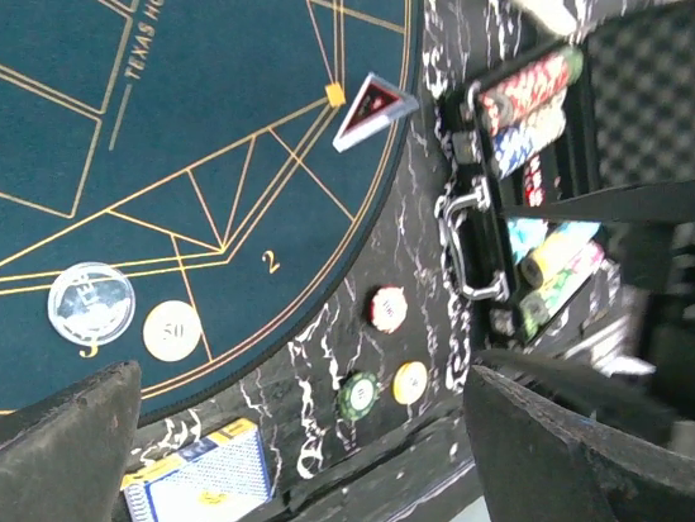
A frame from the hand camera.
Tell me if the white disc at column 174, row 323 would slide into a 7cm opening without touching the sides.
=> Yes
Need depth of the white disc at column 174, row 323 from the camera.
=> 36cm
Give me the range from the camera to the triangular marker at column 382, row 104.
=> 41cm
